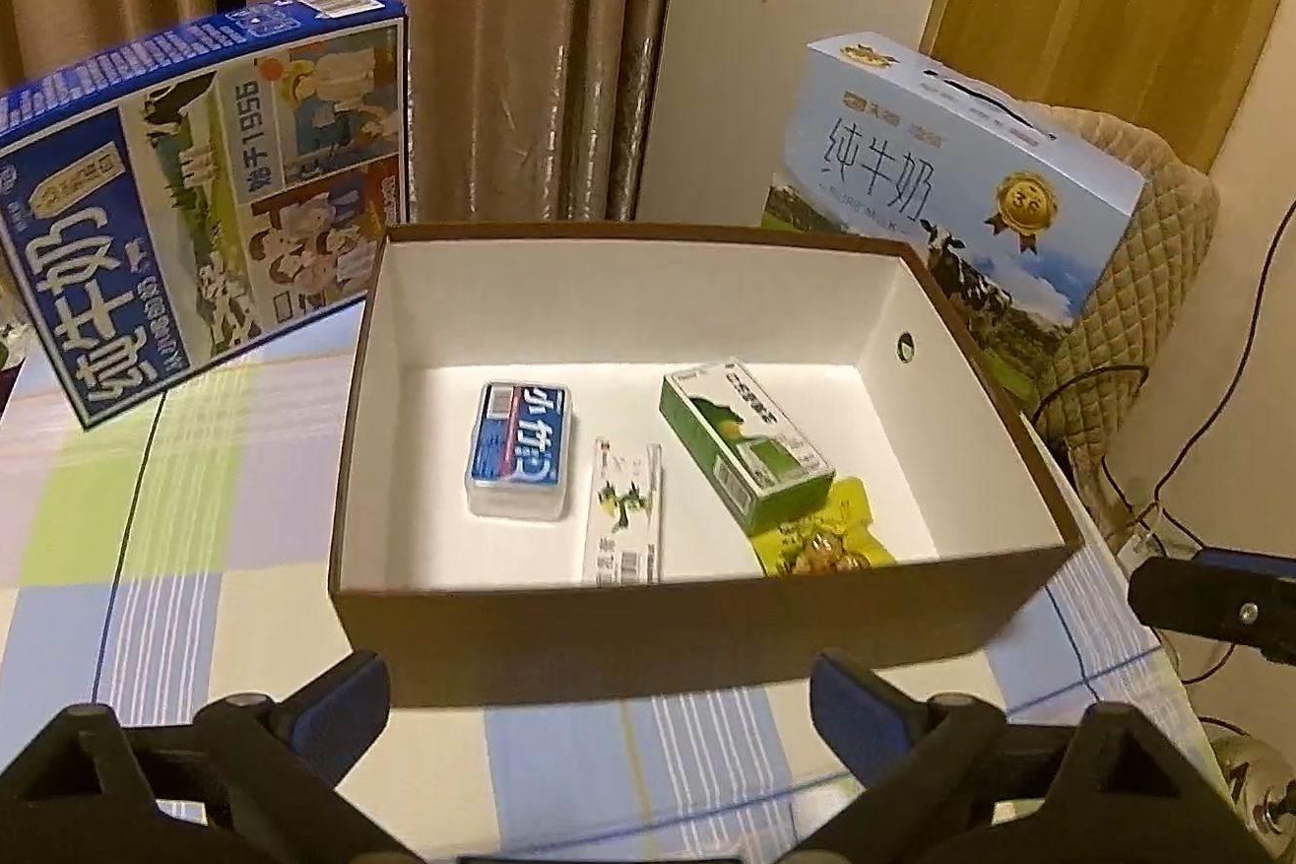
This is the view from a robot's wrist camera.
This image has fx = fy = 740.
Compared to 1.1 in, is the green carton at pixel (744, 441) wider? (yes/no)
Yes
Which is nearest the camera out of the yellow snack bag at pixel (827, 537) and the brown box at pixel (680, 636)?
The brown box
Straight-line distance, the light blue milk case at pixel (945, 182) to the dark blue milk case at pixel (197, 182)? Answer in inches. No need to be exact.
About 20 in
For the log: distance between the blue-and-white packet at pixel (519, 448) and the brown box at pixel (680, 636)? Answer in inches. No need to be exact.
About 6 in
